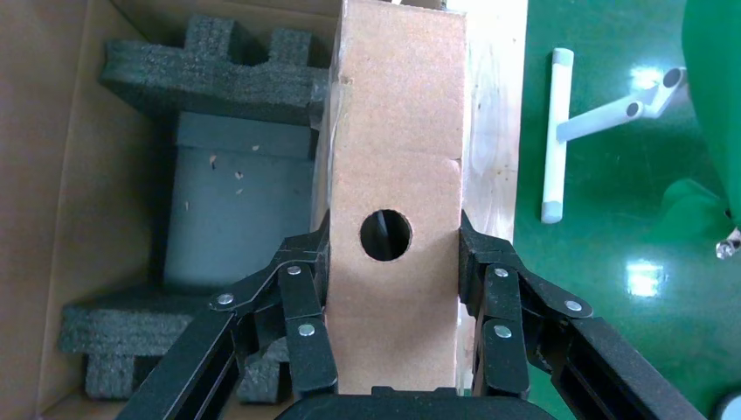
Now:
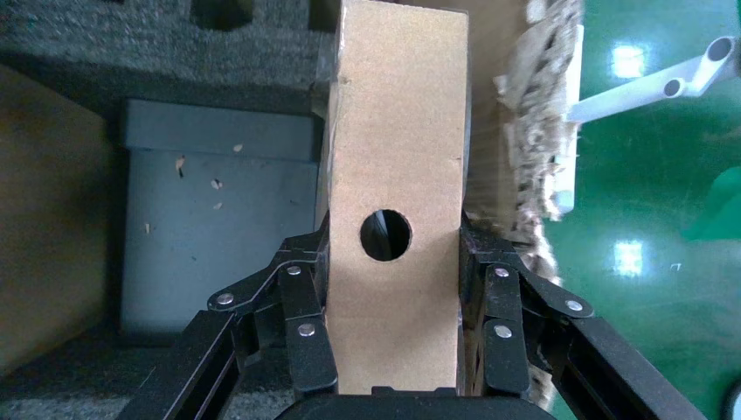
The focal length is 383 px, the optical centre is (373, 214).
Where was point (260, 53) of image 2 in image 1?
[273, 82]
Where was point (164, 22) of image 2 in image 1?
[210, 60]
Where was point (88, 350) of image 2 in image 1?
[141, 292]
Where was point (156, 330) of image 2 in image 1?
[189, 283]
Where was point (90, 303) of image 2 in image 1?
[143, 259]
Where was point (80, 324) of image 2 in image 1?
[136, 273]
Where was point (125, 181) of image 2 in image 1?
[173, 170]
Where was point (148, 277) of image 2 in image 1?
[185, 242]
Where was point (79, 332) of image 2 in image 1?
[134, 279]
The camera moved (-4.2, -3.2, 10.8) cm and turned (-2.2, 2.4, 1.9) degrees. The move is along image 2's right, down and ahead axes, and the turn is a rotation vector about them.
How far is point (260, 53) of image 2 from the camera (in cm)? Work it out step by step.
Match in image 1: (273, 82)
Lens distortion: small
With the camera's turn undone = (273, 82) rotated by (2.2, -2.4, -1.9) degrees = (249, 67)
Parallax in y = 67 − 53 = 14 px
Pixels from centre = 67 − 214 = -147 px
Depth = (focal length × move down − pixels from centre × move ahead) / parallax = (383 × (-3.2) − (-147) × 10.8) / 14 = (-1225.6 − (-1587.6)) / 14 = 362 / 14 = 25.9 cm
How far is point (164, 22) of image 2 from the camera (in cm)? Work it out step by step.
Match in image 1: (210, 60)
Lens distortion: small
With the camera's turn undone = (210, 60) rotated by (2.2, -2.4, -1.9) degrees = (182, 45)
Parallax in y = 45 − 22 = 23 px
Pixels from centre = 45 − 214 = -169 px
Depth = (focal length × move down − pixels from centre × move ahead) / parallax = (383 × (-3.2) − (-169) × 10.8) / 23 = (-1225.6 − (-1825.2)) / 23 = 599.6 / 23 = 26.1 cm
